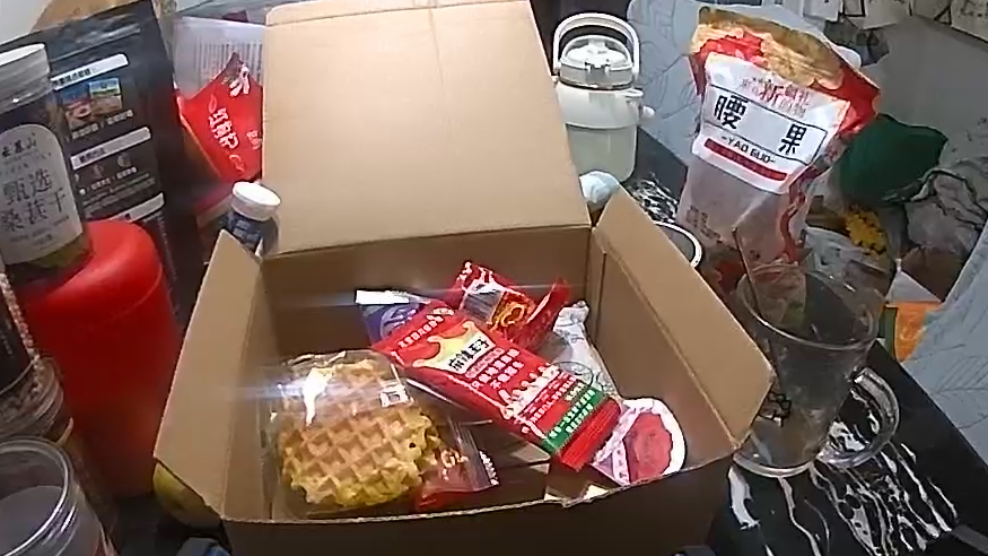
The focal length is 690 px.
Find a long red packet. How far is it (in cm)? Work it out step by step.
Location: (440, 347)
Edges: (400, 325), (604, 439)
Size in the image = sqrt((604 - 400)**2 + (439 - 325)**2) = 234 px
Real size ~ 13.5 cm
Depth = focal length * real size / size in the image = 690 * 13.5 / 234 = 39.8 cm
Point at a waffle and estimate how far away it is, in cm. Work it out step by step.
Location: (352, 444)
Edges: (277, 441), (433, 423)
Size in the image = sqrt((433 - 277)**2 + (441 - 423)**2) = 157 px
Real size ~ 8.8 cm
Depth = focal length * real size / size in the image = 690 * 8.8 / 157 = 38.7 cm
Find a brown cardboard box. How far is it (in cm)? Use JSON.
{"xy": [416, 148], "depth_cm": 49.4}
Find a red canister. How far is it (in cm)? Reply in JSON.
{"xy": [107, 327], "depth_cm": 34.1}
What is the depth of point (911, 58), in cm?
181.8
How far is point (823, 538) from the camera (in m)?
0.356
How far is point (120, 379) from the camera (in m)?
0.358
